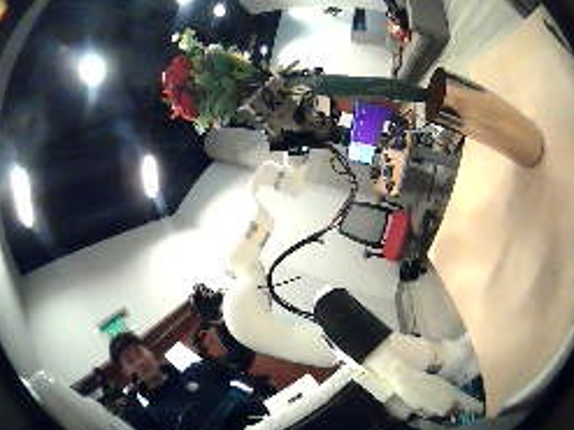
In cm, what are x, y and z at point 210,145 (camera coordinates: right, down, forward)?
(-143.1, -127.2, 293.2)

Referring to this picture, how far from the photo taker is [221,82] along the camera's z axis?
0.753 ft

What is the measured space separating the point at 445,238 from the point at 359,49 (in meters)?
4.39

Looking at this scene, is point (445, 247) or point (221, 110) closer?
point (221, 110)

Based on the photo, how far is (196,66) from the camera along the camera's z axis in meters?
0.21

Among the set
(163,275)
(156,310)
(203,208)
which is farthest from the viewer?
(203,208)

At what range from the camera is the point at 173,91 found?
227 millimetres

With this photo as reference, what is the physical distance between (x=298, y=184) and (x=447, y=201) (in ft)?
5.69

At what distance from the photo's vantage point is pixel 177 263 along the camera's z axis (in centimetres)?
184.2

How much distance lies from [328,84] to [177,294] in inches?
78.14

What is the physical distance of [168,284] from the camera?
155.3 cm

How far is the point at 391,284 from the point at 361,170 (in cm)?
158.8

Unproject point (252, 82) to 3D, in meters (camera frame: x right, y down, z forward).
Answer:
(-0.061, -0.226, 0.248)

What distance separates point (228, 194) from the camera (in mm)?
2816

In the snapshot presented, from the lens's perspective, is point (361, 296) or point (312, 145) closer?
point (312, 145)

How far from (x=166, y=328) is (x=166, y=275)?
642 mm

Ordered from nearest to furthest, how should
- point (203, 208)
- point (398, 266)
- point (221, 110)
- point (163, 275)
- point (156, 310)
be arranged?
1. point (221, 110)
2. point (156, 310)
3. point (163, 275)
4. point (398, 266)
5. point (203, 208)

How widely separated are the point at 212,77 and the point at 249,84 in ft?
0.21

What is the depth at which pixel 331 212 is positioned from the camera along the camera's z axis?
2.47 meters

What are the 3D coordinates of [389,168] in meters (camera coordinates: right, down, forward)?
(0.882, -0.385, 1.339)

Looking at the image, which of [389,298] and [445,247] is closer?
[445,247]

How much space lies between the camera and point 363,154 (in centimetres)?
186.9

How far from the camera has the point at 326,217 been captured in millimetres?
2438
